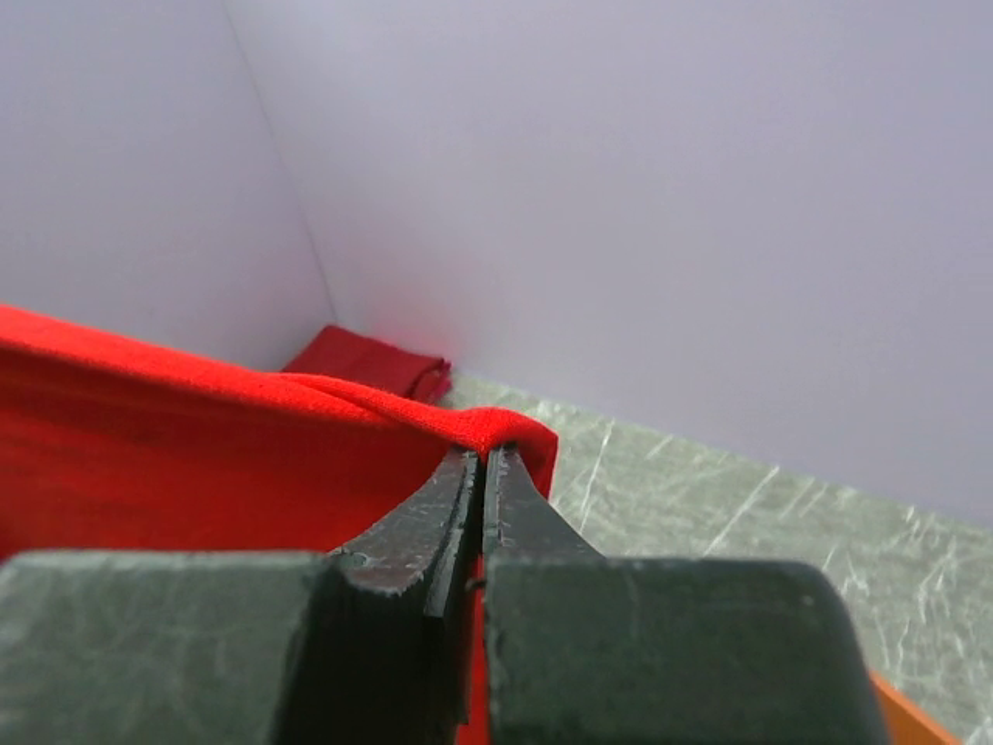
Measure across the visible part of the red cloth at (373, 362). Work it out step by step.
Real span ~ 26.0 cm
Edges: (306, 348), (449, 379)
Span in the image = sqrt((449 - 306)**2 + (379 - 348)**2) = 146 px
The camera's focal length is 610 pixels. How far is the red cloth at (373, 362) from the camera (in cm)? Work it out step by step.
Distance = focal length * real span / span in the image = 610 * 26.0 / 146 = 108.6 cm
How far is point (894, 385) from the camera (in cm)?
68.2
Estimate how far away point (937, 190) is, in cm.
55.2
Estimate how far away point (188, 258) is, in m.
0.903
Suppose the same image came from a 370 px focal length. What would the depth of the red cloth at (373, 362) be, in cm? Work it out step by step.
Distance = focal length * real span / span in the image = 370 * 26.0 / 146 = 65.9 cm
